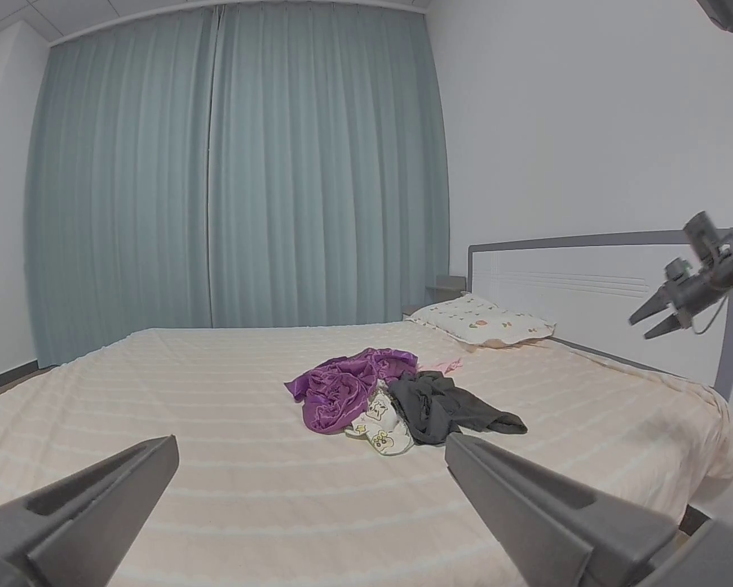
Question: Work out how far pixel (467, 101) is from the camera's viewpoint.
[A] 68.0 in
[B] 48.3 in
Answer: A

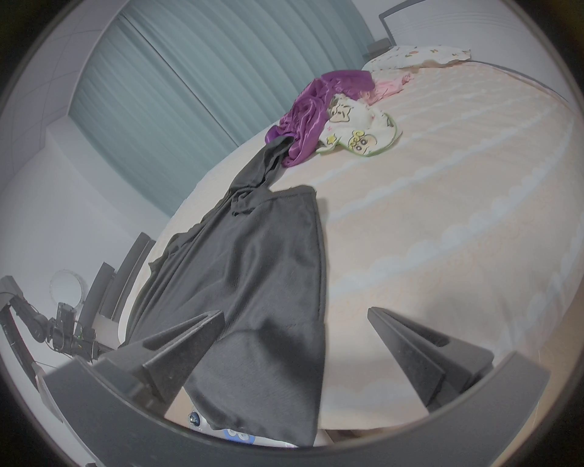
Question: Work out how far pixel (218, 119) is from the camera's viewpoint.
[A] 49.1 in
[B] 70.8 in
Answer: A

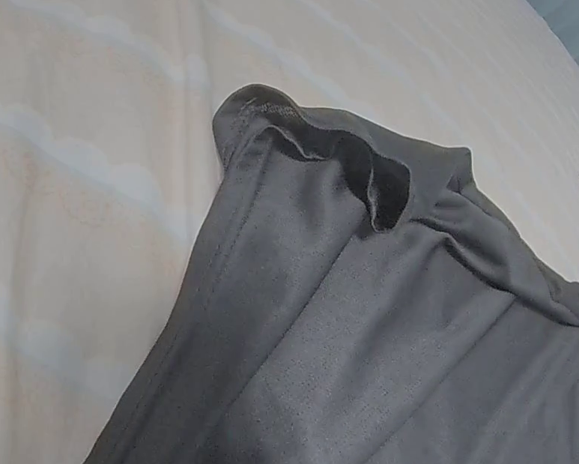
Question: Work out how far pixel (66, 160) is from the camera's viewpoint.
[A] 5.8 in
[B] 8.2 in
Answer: A

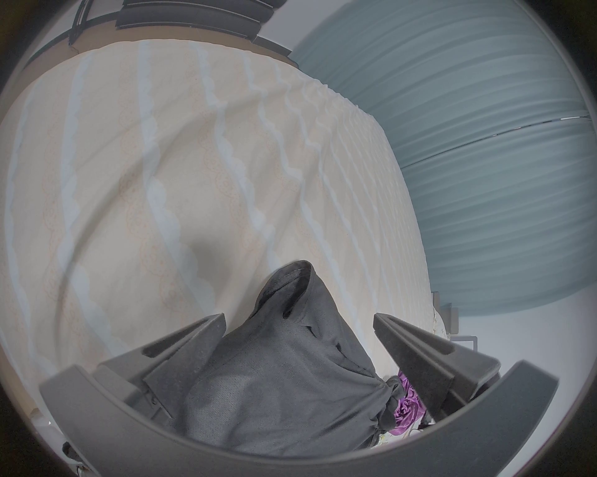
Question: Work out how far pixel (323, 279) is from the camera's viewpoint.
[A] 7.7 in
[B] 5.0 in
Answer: A

